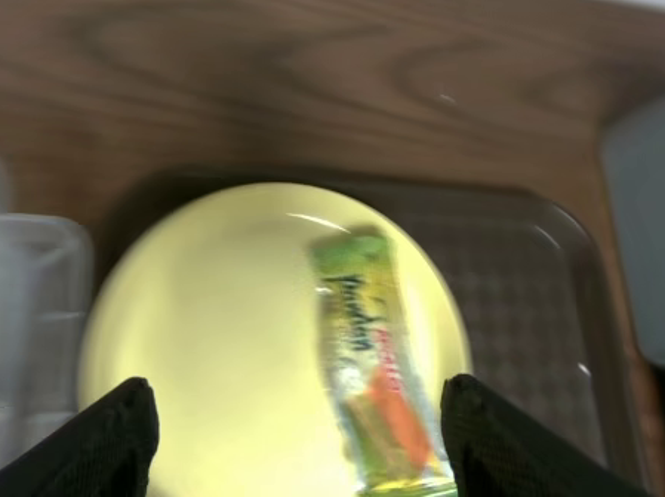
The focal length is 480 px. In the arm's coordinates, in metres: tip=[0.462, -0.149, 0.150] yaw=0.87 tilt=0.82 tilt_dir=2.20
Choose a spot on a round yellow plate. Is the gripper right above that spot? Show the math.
Round yellow plate: at (205, 318)
Spot straight below the gripper: (215, 398)
Error right in the picture ≈ -0.007 m
Error up in the picture ≈ 0.038 m
Picture right, in the arm's axes = (cos(yaw), sin(yaw)) = (cos(0.87), sin(0.87)) = (0.645, 0.764)
Picture up, in the arm's axes = (-sin(yaw), cos(yaw)) = (-0.764, 0.645)
Move = error right * picture right + error up * picture up = -0.007 * (0.645, 0.764) + 0.038 * (-0.764, 0.645) = (-0.034, 0.019) m
New position = tip + move = (0.462, -0.149) + (-0.034, 0.019) = (0.428, -0.130) m
Length of the move = sqrt((-0.034)^2 + 0.019^2) = 0.039 m
Lined up (within 0.02 m)? 0.039 >= 0.02, so no
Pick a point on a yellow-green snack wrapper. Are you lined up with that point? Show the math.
Yellow-green snack wrapper: at (385, 414)
Spot straight below the gripper: (215, 398)
Error right in the picture ≈ 0.082 m
Error up in the picture ≈ -0.007 m
Picture right, in the arm's axes = (cos(yaw), sin(yaw)) = (cos(0.87), sin(0.87)) = (0.645, 0.764)
Picture up, in the arm's axes = (-sin(yaw), cos(yaw)) = (-0.764, 0.645)
Move = error right * picture right + error up * picture up = 0.082 * (0.645, 0.764) + (-0.007) * (-0.764, 0.645) = (0.058, 0.058) m
New position = tip + move = (0.462, -0.149) + (0.058, 0.058) = (0.520, -0.091) m
Length of the move = sqrt(0.058^2 + 0.058^2) = 0.082 m
Lined up (within 0.02 m)? 0.082 >= 0.02, so no
